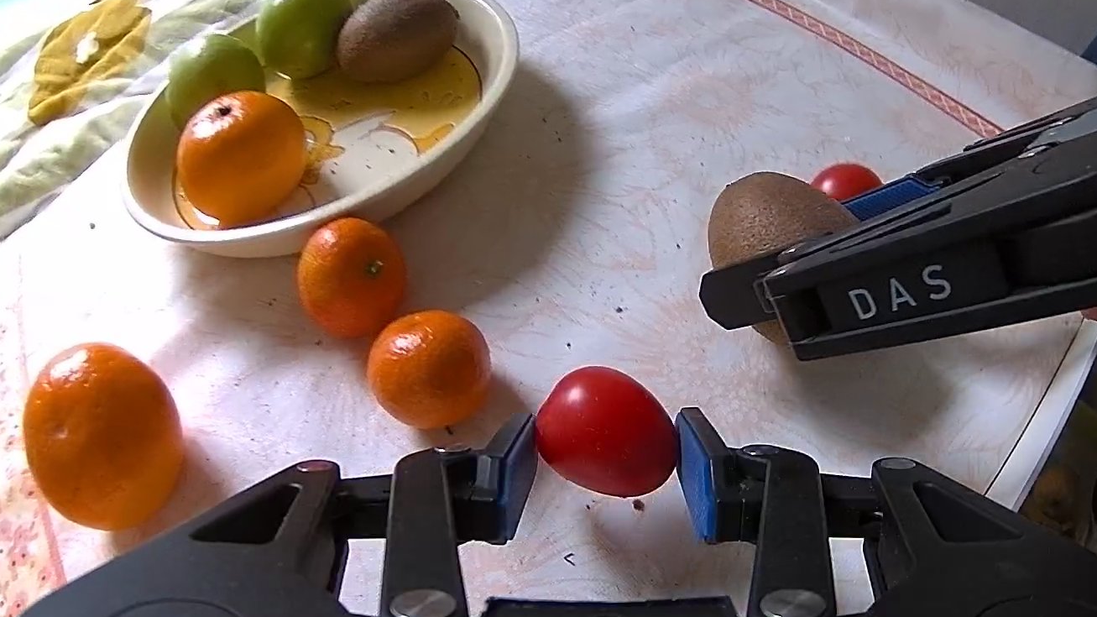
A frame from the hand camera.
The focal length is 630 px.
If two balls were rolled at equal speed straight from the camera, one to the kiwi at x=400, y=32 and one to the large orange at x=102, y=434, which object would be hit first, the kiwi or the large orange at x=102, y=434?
The large orange

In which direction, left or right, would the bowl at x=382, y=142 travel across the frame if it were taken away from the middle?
Left

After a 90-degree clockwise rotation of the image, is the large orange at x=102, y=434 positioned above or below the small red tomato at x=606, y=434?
Above

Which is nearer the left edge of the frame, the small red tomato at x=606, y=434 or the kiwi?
The kiwi

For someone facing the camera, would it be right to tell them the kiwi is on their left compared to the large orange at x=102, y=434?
Yes

